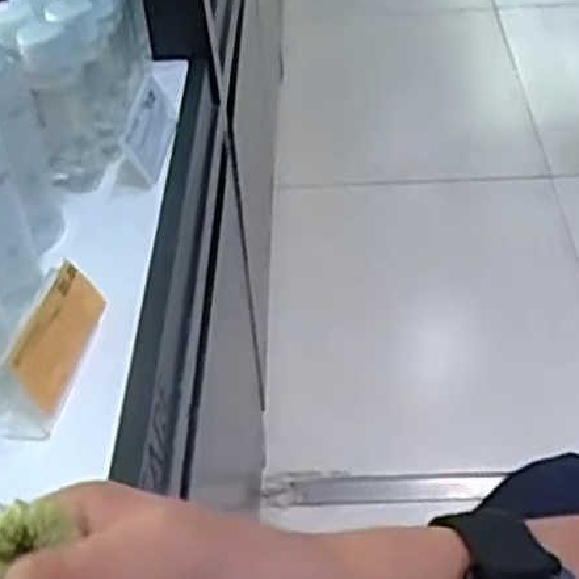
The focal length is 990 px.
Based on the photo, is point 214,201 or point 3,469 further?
point 214,201

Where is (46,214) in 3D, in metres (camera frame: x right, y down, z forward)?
(-0.145, -0.045, 0.594)

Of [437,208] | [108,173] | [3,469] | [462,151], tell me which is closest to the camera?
[3,469]

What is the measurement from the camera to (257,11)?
1499 millimetres

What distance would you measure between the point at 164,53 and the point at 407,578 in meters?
0.550

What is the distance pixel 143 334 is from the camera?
53.1 centimetres

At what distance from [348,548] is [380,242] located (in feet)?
3.622

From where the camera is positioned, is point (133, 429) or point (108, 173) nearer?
point (133, 429)

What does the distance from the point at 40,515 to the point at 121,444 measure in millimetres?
222

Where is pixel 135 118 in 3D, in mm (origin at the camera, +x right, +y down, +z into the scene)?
(-99, -110, 641)

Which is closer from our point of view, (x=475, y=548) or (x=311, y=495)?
(x=475, y=548)

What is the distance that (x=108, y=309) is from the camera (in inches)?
21.50

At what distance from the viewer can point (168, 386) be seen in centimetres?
53.0

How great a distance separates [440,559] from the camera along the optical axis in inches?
11.42

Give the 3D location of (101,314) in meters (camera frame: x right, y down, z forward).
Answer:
(-0.103, 0.014, 0.544)

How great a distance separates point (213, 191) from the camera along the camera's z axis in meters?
0.701

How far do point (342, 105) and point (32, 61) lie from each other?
1254mm

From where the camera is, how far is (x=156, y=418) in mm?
507

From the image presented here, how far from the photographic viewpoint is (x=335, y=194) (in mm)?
1396

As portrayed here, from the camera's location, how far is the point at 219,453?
3.437ft

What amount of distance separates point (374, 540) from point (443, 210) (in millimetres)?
1111

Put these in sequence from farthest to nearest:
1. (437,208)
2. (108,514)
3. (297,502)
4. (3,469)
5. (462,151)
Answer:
(462,151), (437,208), (297,502), (3,469), (108,514)

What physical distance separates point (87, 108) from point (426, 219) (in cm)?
80.0
